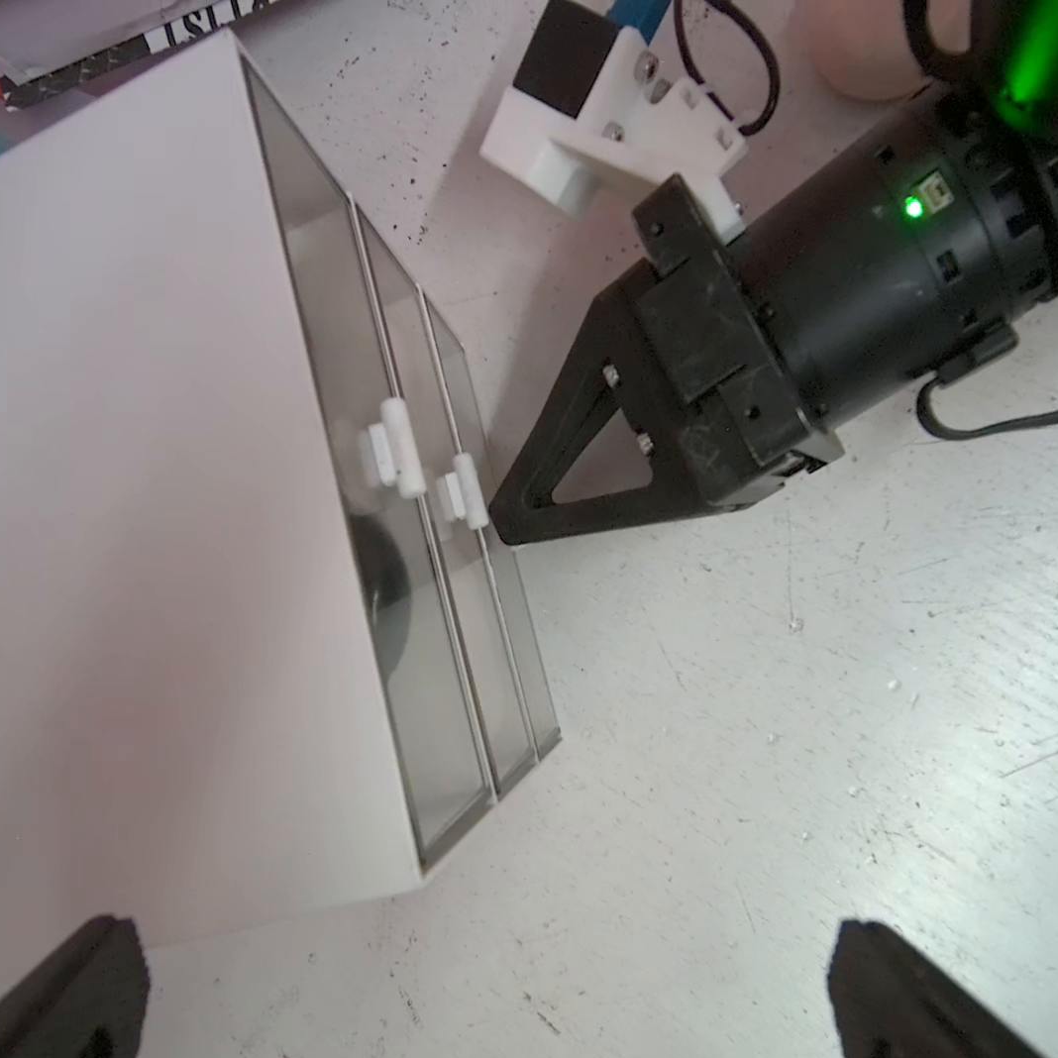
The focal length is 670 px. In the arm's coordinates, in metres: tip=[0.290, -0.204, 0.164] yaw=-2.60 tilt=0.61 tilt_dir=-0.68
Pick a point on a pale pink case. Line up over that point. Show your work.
Pale pink case: at (863, 58)
Spot straight below the gripper: (615, 771)
Offset right in the picture ≈ 0.093 m
Offset up in the picture ≈ 0.234 m
Picture right, in the arm's axes = (cos(yaw), sin(yaw)) = (cos(-2.60), sin(-2.60)) = (-0.857, -0.516)
Picture up, in the arm's axes = (-sin(yaw), cos(yaw)) = (0.516, -0.857)
Move = offset right * picture right + offset up * picture up = 0.093 * (-0.857, -0.516) + 0.234 * (0.516, -0.857) = (0.041, -0.249) m
Goal = tip + move = (0.290, -0.204) + (0.041, -0.249) = (0.331, -0.453) m
Distance to move = sqrt(0.041^2 + (-0.249)^2) = 0.252 m
Lined up before the move (within 0.02 m)? 0.252 >= 0.02, so no
